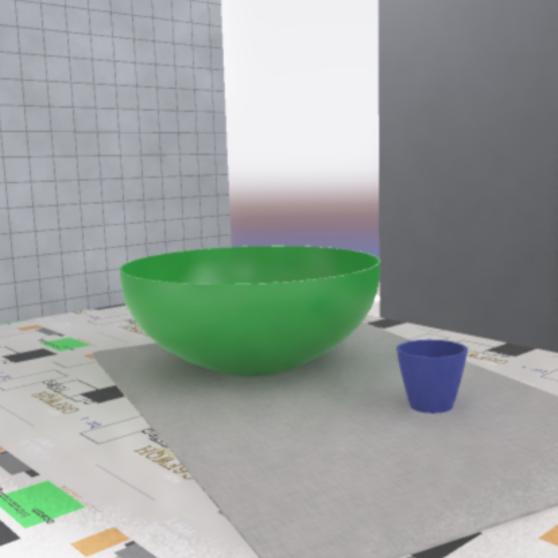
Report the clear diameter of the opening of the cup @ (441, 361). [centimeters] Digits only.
4
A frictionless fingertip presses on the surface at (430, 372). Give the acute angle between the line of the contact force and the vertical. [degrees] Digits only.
79
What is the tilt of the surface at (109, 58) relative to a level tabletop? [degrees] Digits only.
90
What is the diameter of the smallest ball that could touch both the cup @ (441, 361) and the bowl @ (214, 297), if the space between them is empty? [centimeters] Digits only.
5
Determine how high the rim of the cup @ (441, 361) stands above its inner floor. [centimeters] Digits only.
4
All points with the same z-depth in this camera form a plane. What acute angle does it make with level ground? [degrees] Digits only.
80
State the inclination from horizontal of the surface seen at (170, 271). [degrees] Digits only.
82
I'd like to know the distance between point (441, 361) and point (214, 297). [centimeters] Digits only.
16
